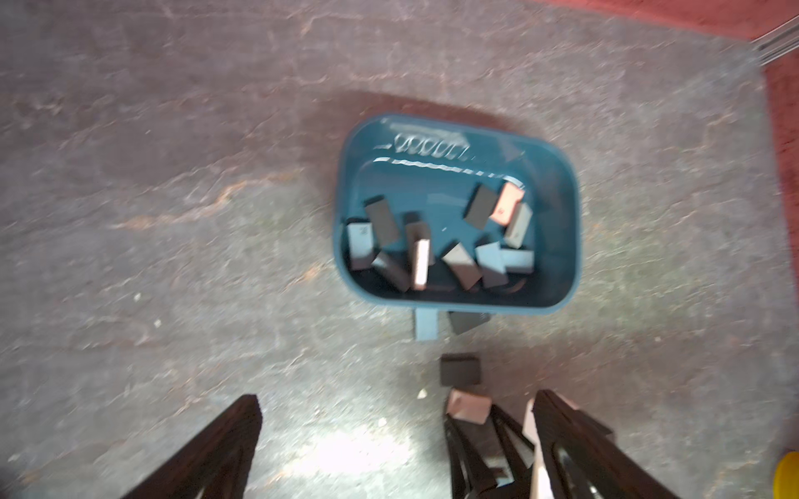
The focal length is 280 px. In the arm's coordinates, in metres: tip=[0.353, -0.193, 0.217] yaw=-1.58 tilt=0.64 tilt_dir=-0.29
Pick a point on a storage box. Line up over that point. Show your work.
Storage box: at (569, 224)
Where the gripper would land: (357, 327)
Error right in the picture ≈ 0.215 m
Error up in the picture ≈ 0.099 m
Picture right, in the arm's axes = (cos(yaw), sin(yaw)) = (cos(-1.58), sin(-1.58)) = (-0.009, -1.000)
Picture up, in the arm's axes = (-sin(yaw), cos(yaw)) = (1.000, -0.009)
Move = error right × picture right + error up × picture up = 0.215 × (-0.009, -1.000) + 0.099 × (1.000, -0.009) = (0.097, -0.216) m
Goal = tip + move = (0.353, -0.193) + (0.097, -0.216) = (0.450, -0.409) m
Distance to move = √(0.097² + (-0.216)²) = 0.237 m
Already lined up (within 0.02 m)? 0.237 ≥ 0.02, so no
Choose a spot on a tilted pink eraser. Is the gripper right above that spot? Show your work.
Tilted pink eraser: at (469, 406)
Where the gripper would land: (357, 327)
Error right in the picture ≈ 0.120 m
Error up in the picture ≈ -0.079 m
Picture right, in the arm's axes = (cos(yaw), sin(yaw)) = (cos(-1.58), sin(-1.58)) = (-0.009, -1.000)
Picture up, in the arm's axes = (-sin(yaw), cos(yaw)) = (1.000, -0.009)
Move = error right × picture right + error up × picture up = 0.120 × (-0.009, -1.000) + (-0.079) × (1.000, -0.009) = (-0.080, -0.119) m
Goal = tip + move = (0.353, -0.193) + (-0.080, -0.119) = (0.273, -0.312) m
Distance to move = √((-0.080)² + (-0.119)²) = 0.143 m
Lined up (within 0.02 m)? 0.143 ≥ 0.02, so no
